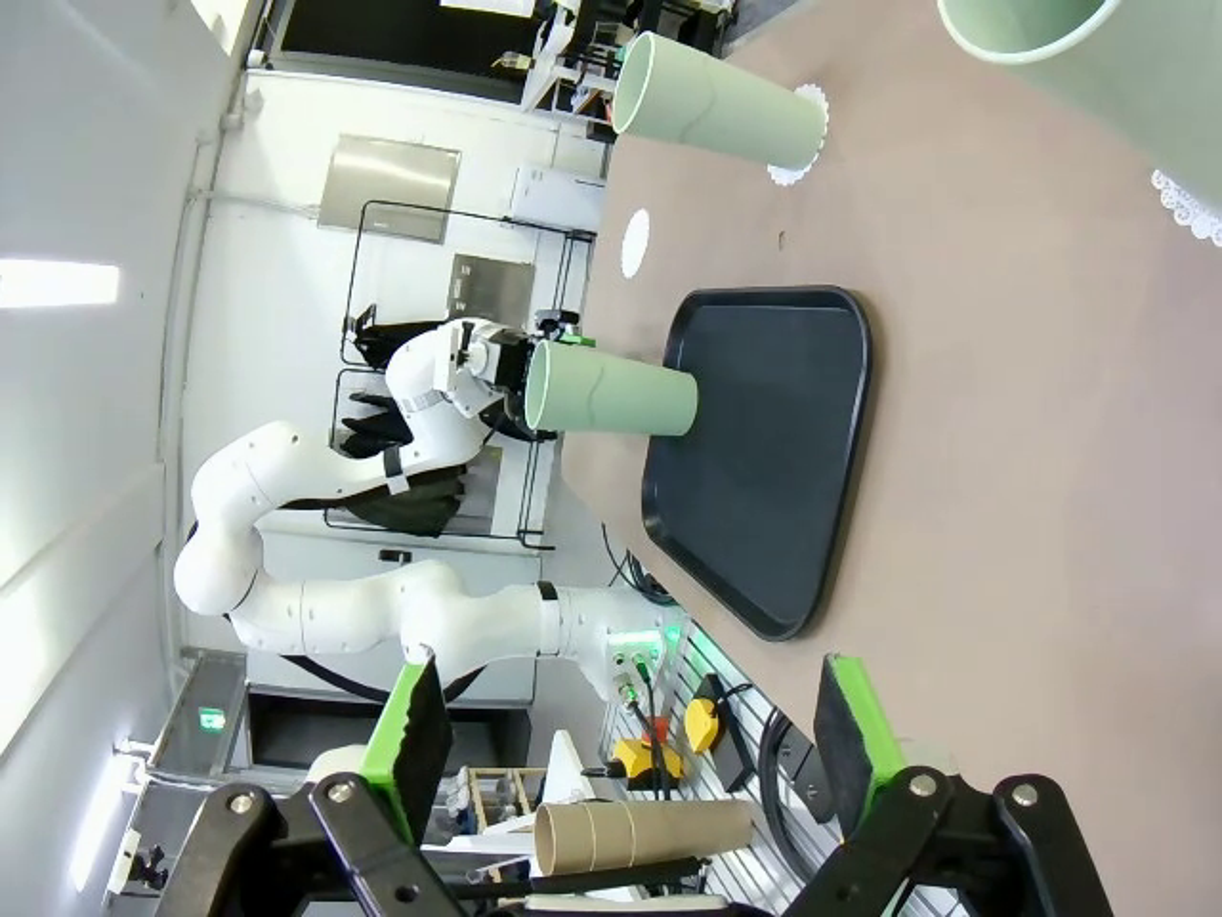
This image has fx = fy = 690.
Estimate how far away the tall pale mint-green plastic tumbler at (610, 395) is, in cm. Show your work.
Real size ≈ 7.1 cm
Edges: (609, 431), (612, 356)
Apparent size = √((612 - 609)² + (431 - 356)²) = 75 px
Distance = focal length × real size / apparent size = 690 × 7.1 / 75 = 65.3 cm
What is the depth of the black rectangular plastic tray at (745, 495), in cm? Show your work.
Real size ≈ 26.5 cm
Edges: (726, 604), (782, 288)
Apparent size = √((782 - 726)² + (604 - 288)²) = 321 px
Distance = focal length × real size / apparent size = 690 × 26.5 / 321 = 57.0 cm
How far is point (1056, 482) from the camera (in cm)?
29.1
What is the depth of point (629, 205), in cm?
94.4
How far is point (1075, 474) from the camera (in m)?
0.28
